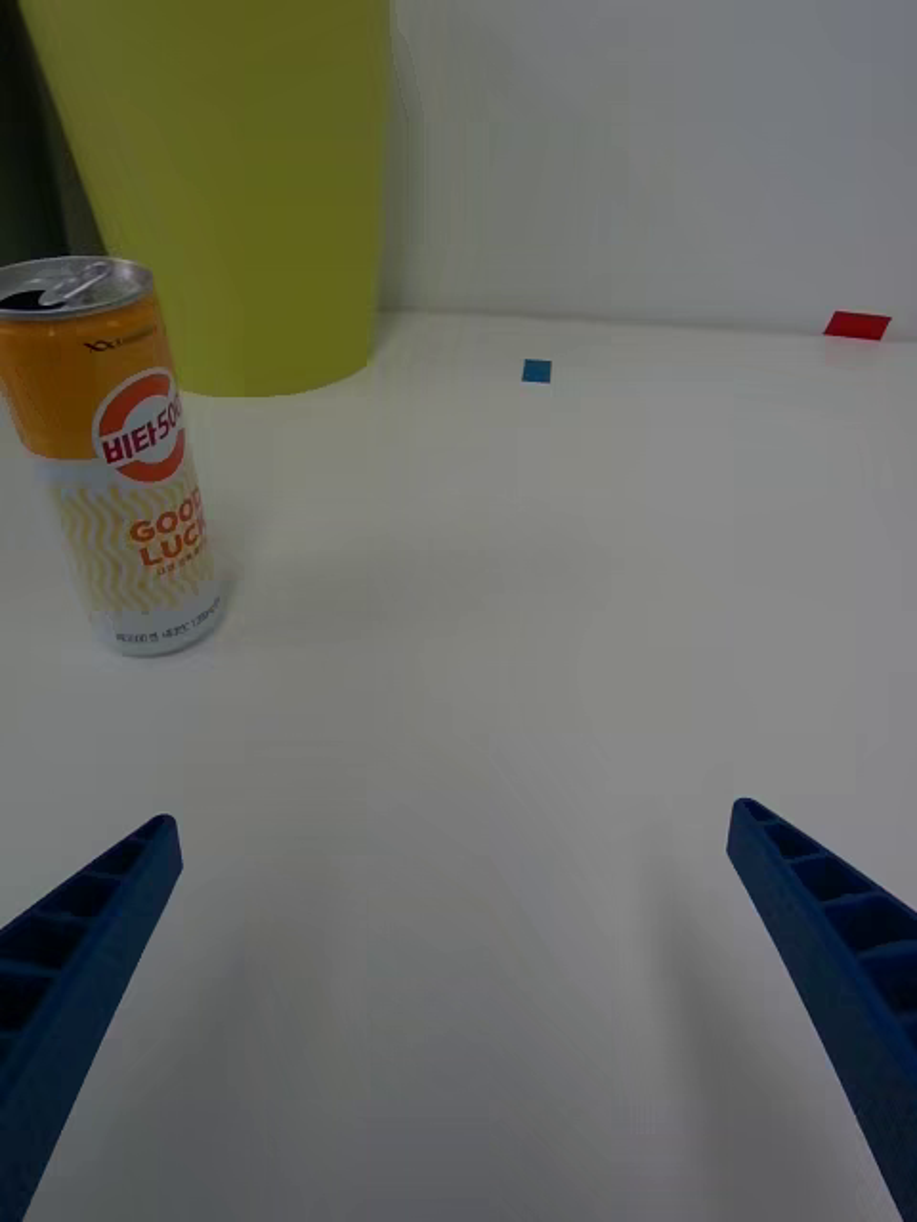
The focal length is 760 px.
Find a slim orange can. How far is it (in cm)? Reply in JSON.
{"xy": [121, 461], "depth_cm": 23.3}
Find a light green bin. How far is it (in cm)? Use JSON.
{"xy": [224, 182], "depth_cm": 38.2}
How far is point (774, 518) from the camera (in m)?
0.376
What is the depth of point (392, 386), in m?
0.484
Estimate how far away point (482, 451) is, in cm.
41.9
